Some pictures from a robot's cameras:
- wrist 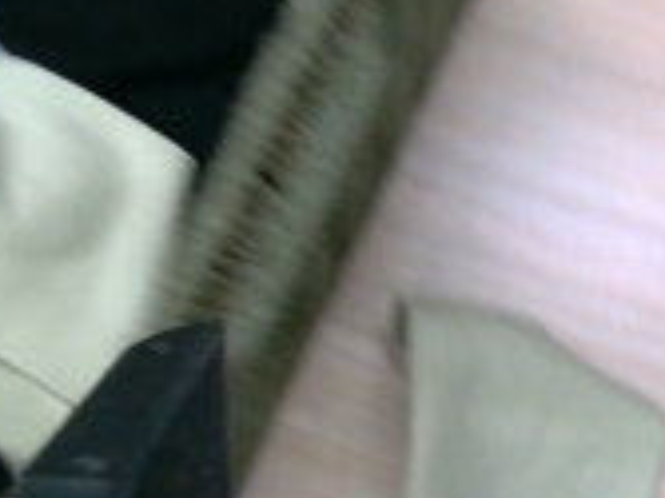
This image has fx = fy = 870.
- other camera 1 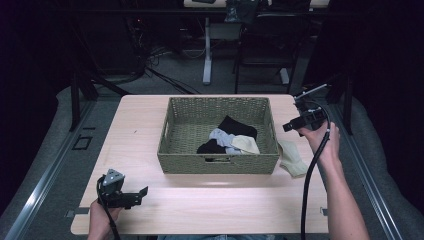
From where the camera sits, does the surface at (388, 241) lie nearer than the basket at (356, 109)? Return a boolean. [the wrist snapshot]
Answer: false
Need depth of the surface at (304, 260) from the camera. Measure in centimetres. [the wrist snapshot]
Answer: 19.9
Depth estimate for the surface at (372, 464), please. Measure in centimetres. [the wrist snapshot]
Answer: 24.5
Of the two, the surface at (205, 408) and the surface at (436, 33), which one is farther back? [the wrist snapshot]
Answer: surface at (436, 33)
